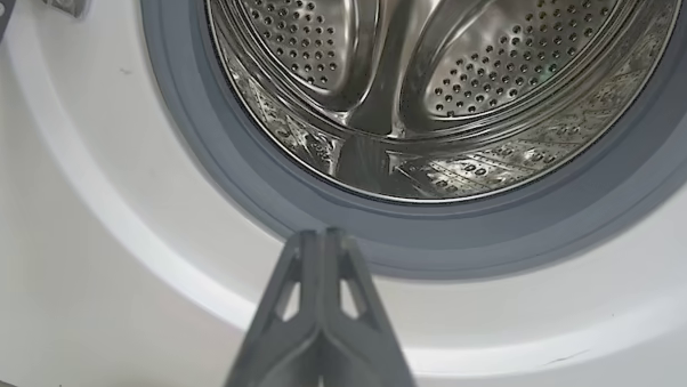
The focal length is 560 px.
Which is nearer in depth, the point at x=667, y=54 or the point at x=425, y=61? Answer in JSON. -> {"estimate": "point at x=667, y=54"}
Using depth, how far is the point at x=667, y=54 from the point at x=425, y=61 in millimetres? Answer in JSON. -> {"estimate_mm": 408}
The point at x=50, y=249 — depth in millimetres? Answer in JSON. -> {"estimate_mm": 410}
What's the range from the camera to the point at x=609, y=129 in millimetres? Answer in JSON. -> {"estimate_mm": 383}
Assess if the point at x=29, y=174 is at a larger distance from the camera than the point at x=171, y=379. Answer in JSON. -> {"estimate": false}
How far back from the lens is the point at x=183, y=180 in millimetres? Answer in JSON. -> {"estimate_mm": 389}
